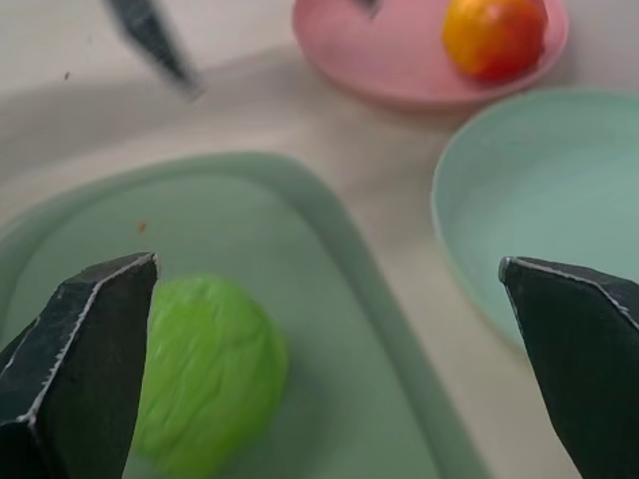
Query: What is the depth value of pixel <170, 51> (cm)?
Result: 23.6 centimetres
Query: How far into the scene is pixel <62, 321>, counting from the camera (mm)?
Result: 67 millimetres
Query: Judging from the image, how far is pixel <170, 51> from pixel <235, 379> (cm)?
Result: 14.9 centimetres
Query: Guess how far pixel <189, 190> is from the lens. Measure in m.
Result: 0.298 metres
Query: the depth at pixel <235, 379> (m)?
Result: 0.184 metres
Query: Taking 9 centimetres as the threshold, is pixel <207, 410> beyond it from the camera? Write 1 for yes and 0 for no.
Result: 1
